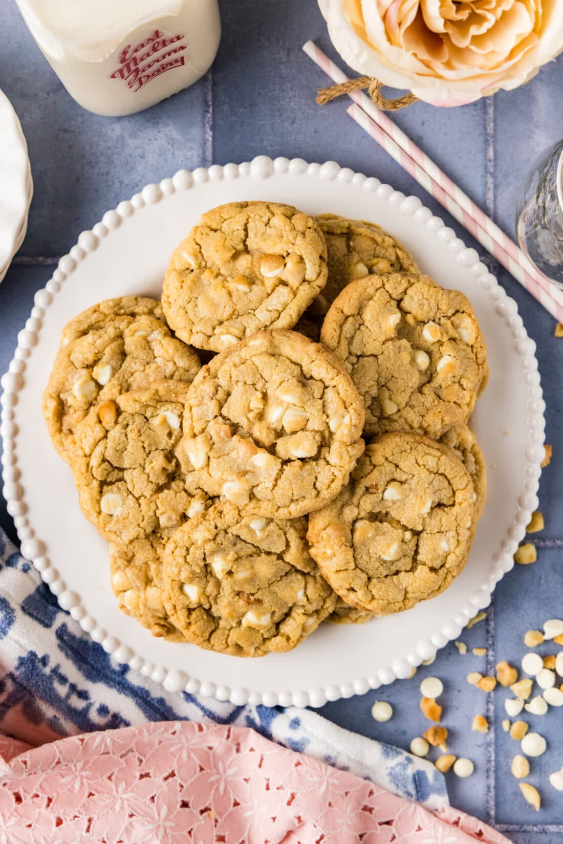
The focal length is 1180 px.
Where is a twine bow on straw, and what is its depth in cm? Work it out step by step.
Pixel: (370, 91)
Edges: (319, 88), (417, 100)
Span in the image = sqrt((417 - 319)**2 + (100 - 88)**2) = 99 px
Physical span ~ 4.5 cm
Depth = focal length * physical span / span in the image = 1180 * 4.5 / 99 = 53.6 cm
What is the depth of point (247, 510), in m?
0.516
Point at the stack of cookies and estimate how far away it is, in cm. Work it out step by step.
Pixel: (274, 431)
Edges: (155, 634), (388, 235)
Span in the image = sqrt((388 - 155)**2 + (634 - 235)**2) = 462 px
Physical span ~ 20.7 cm
Depth = focal length * physical span / span in the image = 1180 * 20.7 / 462 = 52.9 cm
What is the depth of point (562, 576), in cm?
61.3
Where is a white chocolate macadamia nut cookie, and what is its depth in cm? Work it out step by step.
Pixel: (274, 426)
Edges: (224, 499), (322, 347)
Span in the image = sqrt((322 - 224)**2 + (499 - 347)**2) = 181 px
Physical span ~ 7.8 cm
Depth = focal length * physical span / span in the image = 1180 * 7.8 / 181 = 50.9 cm
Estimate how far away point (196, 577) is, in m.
0.530
